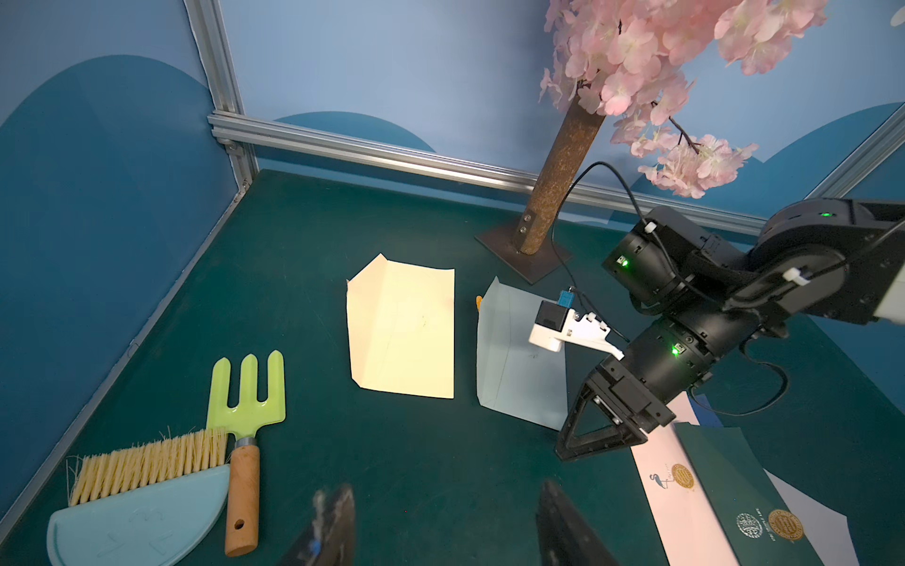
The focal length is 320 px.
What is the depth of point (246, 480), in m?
0.274
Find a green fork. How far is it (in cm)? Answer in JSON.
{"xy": [247, 392], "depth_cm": 33.4}
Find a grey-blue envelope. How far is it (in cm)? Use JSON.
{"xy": [519, 362], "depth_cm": 42.3}
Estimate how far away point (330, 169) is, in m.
0.599
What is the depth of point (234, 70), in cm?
49.8
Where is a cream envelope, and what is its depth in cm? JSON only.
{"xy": [402, 333], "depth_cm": 41.7}
